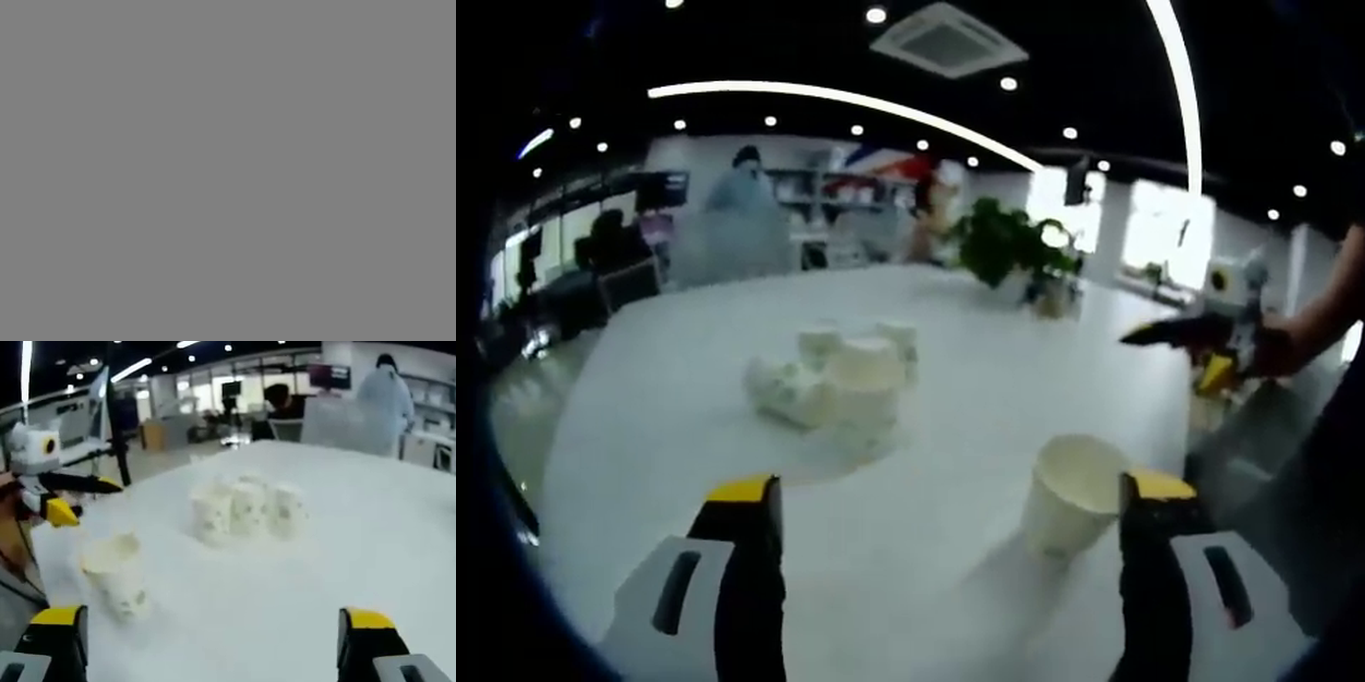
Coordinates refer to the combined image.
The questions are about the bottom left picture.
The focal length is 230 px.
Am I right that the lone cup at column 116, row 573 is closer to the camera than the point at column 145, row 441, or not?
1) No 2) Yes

2)

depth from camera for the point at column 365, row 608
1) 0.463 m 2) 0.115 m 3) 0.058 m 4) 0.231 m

4)

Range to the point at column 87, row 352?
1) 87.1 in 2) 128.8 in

2)

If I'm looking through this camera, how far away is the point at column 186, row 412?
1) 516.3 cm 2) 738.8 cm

1)

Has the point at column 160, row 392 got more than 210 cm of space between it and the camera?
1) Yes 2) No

1)

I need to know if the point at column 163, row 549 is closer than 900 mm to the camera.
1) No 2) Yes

2)

